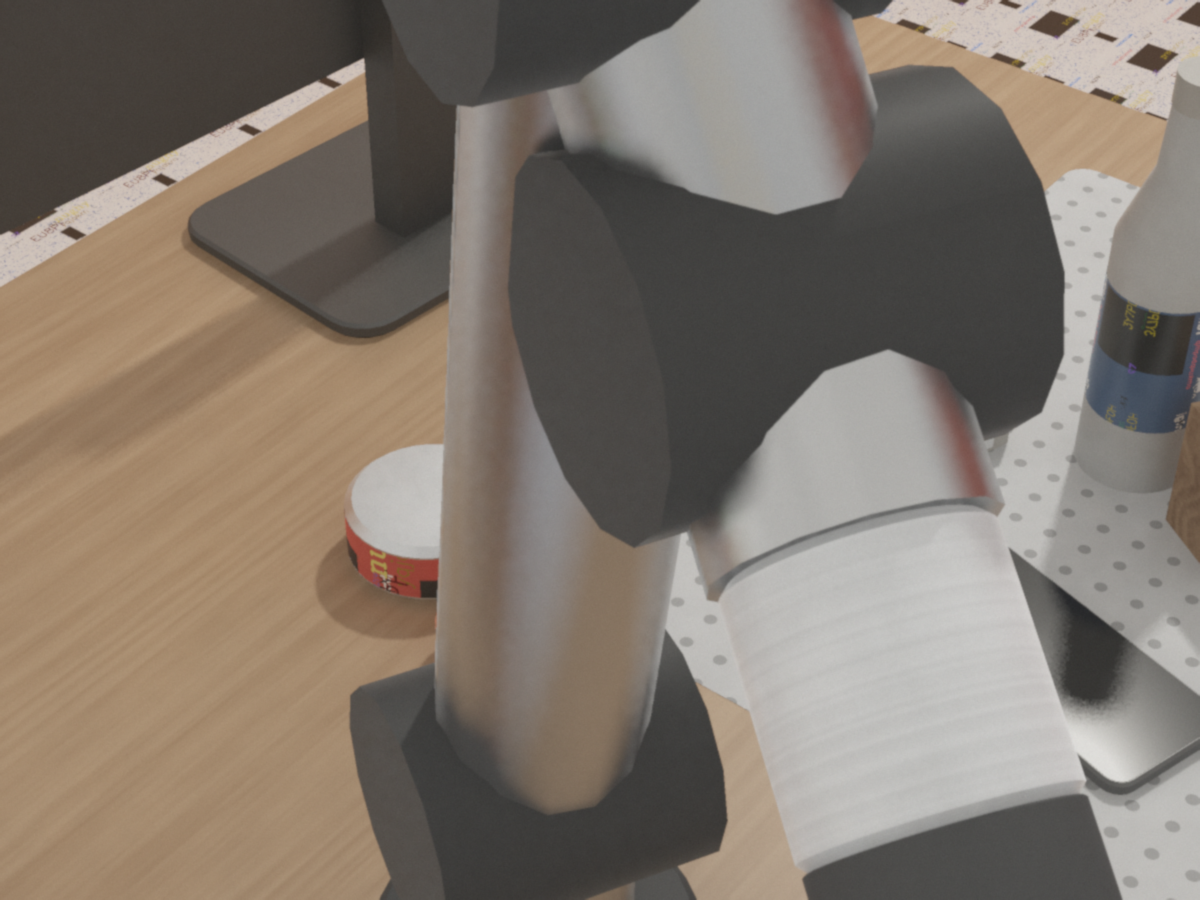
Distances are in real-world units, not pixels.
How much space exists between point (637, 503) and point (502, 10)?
0.131m

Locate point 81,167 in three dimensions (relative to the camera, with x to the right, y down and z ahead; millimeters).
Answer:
(-265, -144, 1143)

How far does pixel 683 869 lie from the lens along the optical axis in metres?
0.966

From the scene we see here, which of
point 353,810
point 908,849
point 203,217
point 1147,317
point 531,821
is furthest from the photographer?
point 203,217

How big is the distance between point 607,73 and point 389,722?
33.3 centimetres

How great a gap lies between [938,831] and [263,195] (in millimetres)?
918

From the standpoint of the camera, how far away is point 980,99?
56.4 centimetres

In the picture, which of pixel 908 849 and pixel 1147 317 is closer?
pixel 908 849

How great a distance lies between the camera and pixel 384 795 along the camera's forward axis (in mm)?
831

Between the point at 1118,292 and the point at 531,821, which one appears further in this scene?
the point at 1118,292

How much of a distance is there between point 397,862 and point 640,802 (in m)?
0.104

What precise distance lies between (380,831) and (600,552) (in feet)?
0.740

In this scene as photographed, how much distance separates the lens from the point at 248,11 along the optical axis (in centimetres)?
118.0

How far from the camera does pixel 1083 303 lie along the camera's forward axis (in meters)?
1.287

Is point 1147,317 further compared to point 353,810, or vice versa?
point 1147,317

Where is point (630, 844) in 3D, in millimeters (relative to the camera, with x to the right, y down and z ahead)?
(11, 142, 807)

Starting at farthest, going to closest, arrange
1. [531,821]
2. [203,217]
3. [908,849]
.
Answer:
[203,217], [531,821], [908,849]

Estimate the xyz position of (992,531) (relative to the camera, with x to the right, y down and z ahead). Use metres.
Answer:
(0.095, 0.020, 0.544)

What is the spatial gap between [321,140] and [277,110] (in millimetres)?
1766

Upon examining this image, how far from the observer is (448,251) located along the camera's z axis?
4.285 feet

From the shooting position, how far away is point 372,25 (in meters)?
1.239

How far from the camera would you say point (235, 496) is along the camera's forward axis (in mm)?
1152

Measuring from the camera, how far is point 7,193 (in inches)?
43.90
